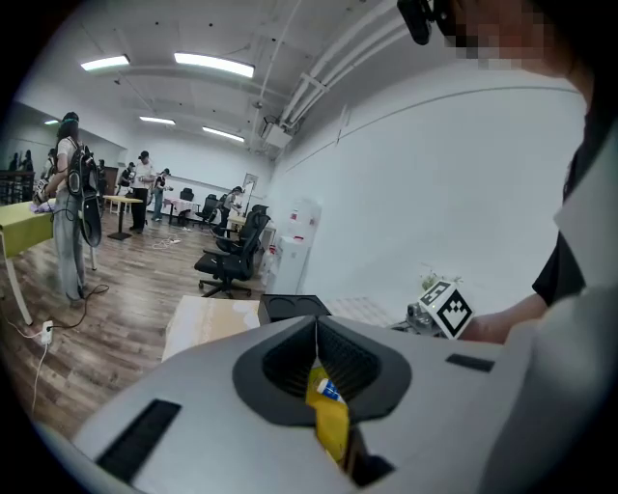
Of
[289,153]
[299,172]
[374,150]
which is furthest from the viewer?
[289,153]

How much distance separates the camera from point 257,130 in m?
3.264

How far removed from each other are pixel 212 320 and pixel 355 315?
1.815 feet

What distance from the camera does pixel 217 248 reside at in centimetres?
288.1

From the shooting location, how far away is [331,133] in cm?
165.9

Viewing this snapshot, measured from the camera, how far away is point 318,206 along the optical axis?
157.9 cm

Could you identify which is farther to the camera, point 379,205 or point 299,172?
point 299,172

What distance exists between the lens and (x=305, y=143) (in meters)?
2.463

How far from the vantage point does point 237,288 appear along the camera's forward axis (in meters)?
1.686

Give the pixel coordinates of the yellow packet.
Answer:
(329,411)

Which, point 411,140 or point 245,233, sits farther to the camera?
point 245,233

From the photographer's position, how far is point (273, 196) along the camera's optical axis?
3.837 meters

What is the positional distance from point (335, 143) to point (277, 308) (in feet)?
6.139

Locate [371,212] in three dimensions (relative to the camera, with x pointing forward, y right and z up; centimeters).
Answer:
(97.7, 42.4, 24.2)

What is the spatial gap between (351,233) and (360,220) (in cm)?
12.6

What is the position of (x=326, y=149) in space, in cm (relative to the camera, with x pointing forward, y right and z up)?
(170.9, 20.3, 129.2)

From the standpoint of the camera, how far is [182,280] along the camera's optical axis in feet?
4.826

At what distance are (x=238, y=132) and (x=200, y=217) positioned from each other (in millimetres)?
3122
